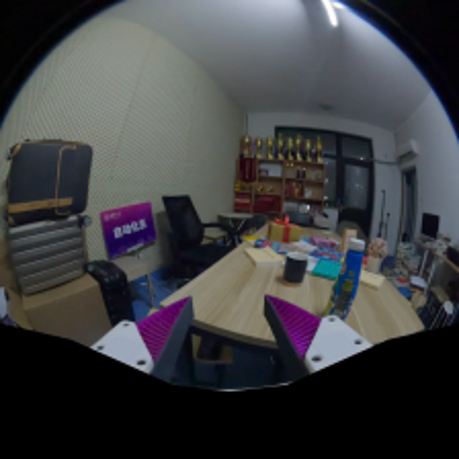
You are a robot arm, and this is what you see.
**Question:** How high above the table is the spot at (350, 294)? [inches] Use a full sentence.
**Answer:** The spot at (350, 294) is 3.9 in above the table.

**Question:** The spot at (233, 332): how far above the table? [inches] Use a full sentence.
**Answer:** The spot at (233, 332) is 0.0 in above the table.

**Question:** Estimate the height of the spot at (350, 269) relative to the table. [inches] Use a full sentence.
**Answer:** Relative to the table, the height of the spot at (350, 269) is 6.2 in.

